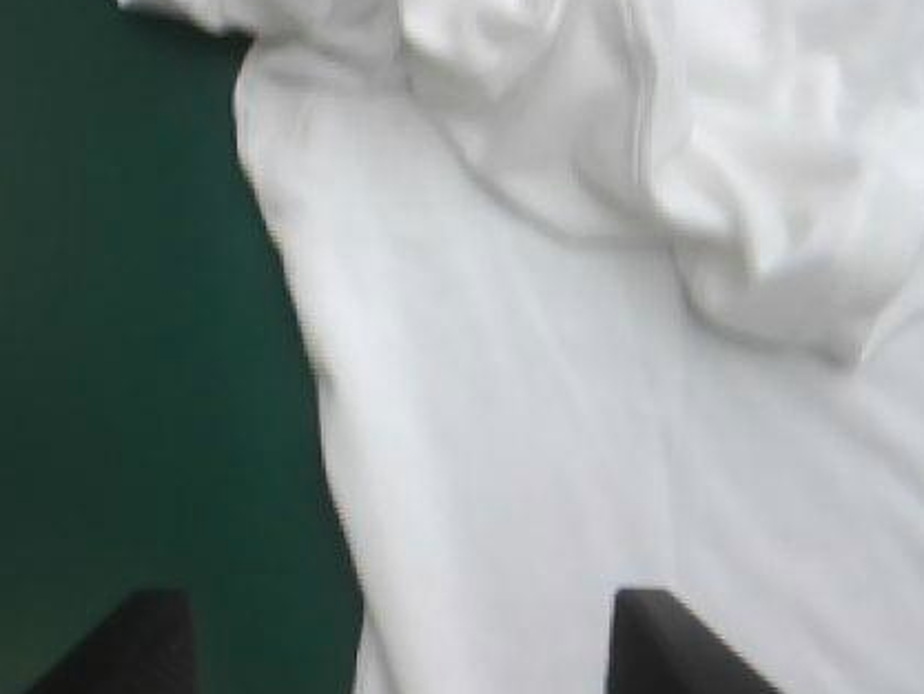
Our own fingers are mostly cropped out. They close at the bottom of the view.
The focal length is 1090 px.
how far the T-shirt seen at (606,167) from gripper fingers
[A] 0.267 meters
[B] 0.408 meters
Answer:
A
